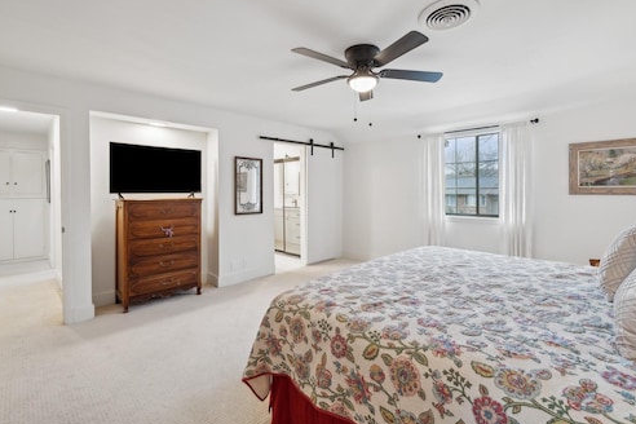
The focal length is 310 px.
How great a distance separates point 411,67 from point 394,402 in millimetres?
2505

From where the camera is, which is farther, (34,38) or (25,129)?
(25,129)

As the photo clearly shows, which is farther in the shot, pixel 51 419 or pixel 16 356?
pixel 16 356

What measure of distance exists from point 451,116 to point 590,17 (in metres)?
2.39

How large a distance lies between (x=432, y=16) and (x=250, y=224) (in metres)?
3.59

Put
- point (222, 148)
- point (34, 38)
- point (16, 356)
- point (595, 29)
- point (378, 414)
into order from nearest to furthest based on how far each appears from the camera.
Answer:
point (378, 414), point (595, 29), point (34, 38), point (16, 356), point (222, 148)

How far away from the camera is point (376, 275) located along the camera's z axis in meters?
2.11

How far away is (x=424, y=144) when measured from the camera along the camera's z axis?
4654 millimetres

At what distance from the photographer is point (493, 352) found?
1082mm

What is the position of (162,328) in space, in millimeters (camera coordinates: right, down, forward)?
(-1444, 1081, 3143)

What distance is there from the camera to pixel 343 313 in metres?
1.50

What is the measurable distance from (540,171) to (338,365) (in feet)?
12.1

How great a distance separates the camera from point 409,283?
1928mm

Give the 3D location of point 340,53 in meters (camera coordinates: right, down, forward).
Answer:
(0.19, -1.26, 2.35)

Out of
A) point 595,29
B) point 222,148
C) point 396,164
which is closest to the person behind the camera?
point 595,29

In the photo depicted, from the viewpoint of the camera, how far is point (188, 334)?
3.02m

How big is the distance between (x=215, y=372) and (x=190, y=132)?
3.20m

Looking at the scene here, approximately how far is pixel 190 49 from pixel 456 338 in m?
2.60

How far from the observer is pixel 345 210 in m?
6.02

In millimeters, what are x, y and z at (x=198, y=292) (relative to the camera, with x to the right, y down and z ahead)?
(-1475, 990, 4124)

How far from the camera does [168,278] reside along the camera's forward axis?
3.86 metres

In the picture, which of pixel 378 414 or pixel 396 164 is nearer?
pixel 378 414

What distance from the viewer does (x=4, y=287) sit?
14.9 ft
